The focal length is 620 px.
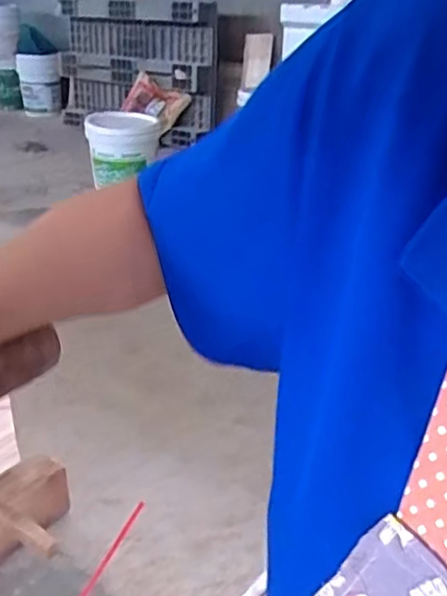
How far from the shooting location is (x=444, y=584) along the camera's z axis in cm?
20.0

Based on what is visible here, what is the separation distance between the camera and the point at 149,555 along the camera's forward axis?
1009 millimetres

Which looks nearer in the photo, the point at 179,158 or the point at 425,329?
the point at 425,329

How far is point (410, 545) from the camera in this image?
0.684 ft

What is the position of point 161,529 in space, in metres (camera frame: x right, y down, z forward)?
(-0.107, 0.401, 1.061)

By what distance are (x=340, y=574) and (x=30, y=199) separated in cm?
276.9

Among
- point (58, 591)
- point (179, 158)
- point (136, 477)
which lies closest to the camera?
point (179, 158)

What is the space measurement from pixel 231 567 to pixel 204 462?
0.280 metres

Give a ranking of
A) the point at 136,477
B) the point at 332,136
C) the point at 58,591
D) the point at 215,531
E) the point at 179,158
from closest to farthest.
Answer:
the point at 332,136 < the point at 179,158 < the point at 58,591 < the point at 215,531 < the point at 136,477

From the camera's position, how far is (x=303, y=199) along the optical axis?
0.264 metres

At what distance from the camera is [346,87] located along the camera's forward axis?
0.781ft

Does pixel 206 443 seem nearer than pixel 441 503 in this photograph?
No

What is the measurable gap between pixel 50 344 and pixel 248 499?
0.822 meters

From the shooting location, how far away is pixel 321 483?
243 mm

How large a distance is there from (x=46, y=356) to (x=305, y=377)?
182mm

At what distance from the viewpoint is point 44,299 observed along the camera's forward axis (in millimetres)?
370

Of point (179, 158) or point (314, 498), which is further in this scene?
point (179, 158)

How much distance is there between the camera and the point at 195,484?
1168 mm

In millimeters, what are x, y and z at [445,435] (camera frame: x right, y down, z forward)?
(75, 47, 207)

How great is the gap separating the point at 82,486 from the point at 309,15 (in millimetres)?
1313

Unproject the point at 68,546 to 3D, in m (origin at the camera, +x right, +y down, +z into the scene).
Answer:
(-0.252, 0.404, 0.994)

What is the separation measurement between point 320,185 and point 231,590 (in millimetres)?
838

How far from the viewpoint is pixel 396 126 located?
218 mm
